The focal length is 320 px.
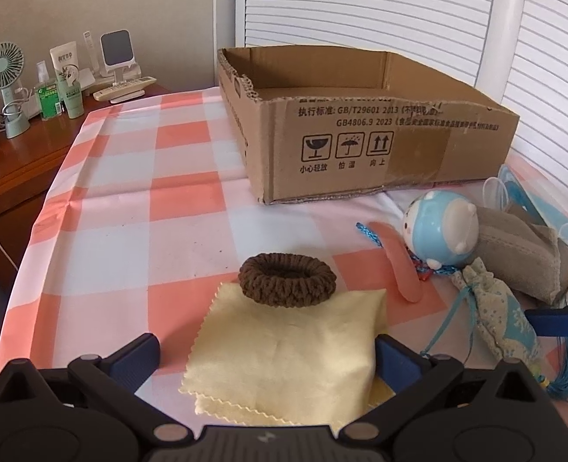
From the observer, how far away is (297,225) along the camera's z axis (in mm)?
217

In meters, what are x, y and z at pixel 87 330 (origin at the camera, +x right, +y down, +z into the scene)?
(-0.104, 0.051, 0.144)

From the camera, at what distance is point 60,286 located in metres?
0.16

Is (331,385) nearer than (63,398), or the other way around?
(63,398)

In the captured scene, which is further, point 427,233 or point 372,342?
point 427,233

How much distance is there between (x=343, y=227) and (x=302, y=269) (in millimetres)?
65

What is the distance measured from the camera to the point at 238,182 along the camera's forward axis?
0.25 metres

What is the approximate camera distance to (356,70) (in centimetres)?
42.0

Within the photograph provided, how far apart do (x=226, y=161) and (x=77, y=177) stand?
0.445 ft

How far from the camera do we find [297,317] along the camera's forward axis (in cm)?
15.2

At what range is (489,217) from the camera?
19.7cm

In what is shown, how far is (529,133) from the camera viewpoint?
1.261 feet

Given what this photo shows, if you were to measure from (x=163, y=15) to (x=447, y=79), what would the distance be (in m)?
0.79

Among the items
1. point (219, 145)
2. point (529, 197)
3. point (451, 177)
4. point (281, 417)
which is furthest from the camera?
point (219, 145)

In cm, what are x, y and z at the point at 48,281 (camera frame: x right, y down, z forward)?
(-14.4, 2.8, 16.0)

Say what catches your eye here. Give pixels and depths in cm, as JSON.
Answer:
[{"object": "yellow cloth", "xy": [291, 351], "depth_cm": 13.9}]

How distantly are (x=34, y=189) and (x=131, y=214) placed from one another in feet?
1.15

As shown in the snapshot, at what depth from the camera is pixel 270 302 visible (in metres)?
0.15
